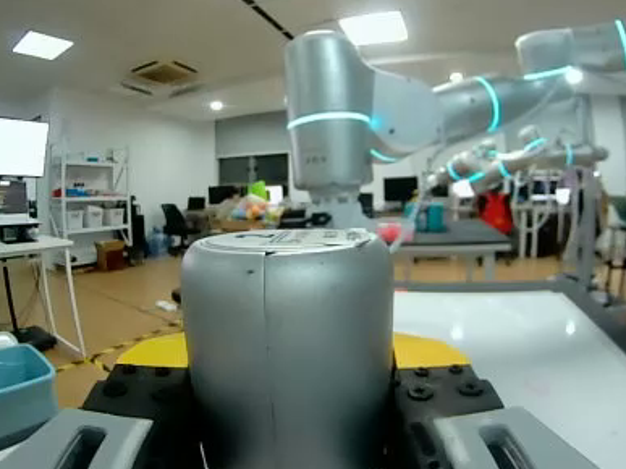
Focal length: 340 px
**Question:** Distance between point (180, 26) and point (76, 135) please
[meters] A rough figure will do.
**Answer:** 2.47 m

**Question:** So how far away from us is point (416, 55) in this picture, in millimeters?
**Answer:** Around 3532 mm.

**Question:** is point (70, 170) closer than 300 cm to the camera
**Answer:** No.

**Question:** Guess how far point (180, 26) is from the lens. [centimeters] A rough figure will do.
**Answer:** Estimated at 261 cm.

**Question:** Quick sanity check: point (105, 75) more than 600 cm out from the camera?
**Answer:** No.

